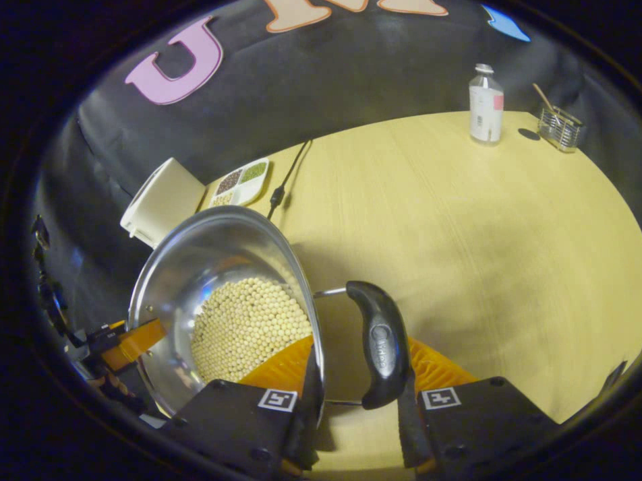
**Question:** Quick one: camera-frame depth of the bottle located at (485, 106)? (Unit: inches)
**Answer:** I'd say 8.3 in.

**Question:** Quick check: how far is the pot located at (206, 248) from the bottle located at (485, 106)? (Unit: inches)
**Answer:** They're about 18.8 in apart.

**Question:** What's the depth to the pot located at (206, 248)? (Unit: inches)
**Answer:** Roughly 9.0 in from the viewpoint.

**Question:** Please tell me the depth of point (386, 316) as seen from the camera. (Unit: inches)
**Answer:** It's 3.7 in away.

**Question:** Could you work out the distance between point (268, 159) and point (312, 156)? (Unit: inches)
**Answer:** The distance is about 4.4 in.

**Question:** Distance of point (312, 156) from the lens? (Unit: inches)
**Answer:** About 17.4 in from the camera.

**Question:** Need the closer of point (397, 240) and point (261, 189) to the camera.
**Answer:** Point (397, 240), by the look of it.

